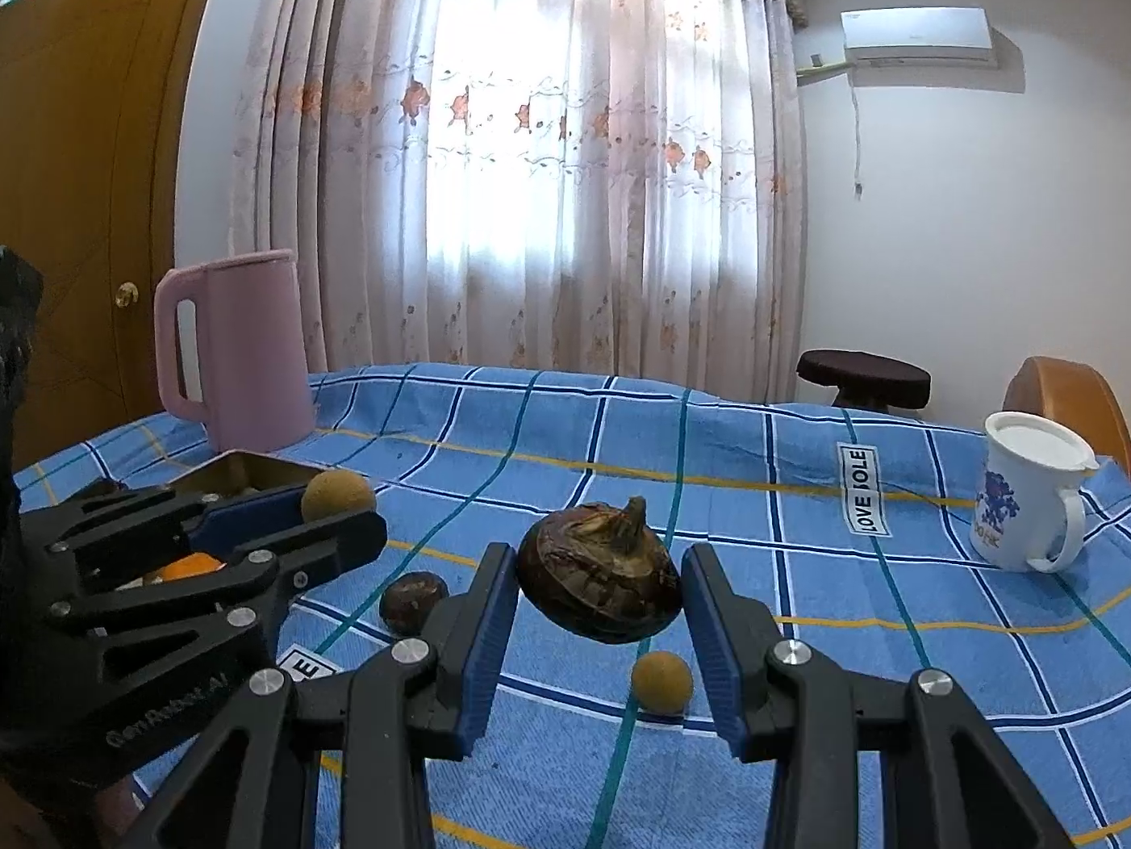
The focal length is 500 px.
> From the camera's view, which side of the brown fruit at pixel x=592, y=566 faces away from the tall pink jug, right or left, so a sideways reach there won't hit the tall pink jug?
right
> If the tall pink jug tows the small yellow fruit at pixel x=660, y=675 behind it, which way is the pair heading in the image, right or left?
left
> When handing tools across in bottom-to-top image order, which of the tall pink jug or the brown fruit at pixel x=592, y=566 passes over first?
the brown fruit
> In Hebrew reading order, which of the white mug or the small yellow fruit at pixel x=660, y=675 would be read last?
the small yellow fruit
> Sliding the white mug straight sideways out of the frame, which way is the longer trip, right or left?
left
> To make the brown fruit at pixel x=592, y=566 as far from the camera as the tall pink jug, which way would the brown fruit at pixel x=592, y=566 need to move, toward the camera or away from the camera?
away from the camera
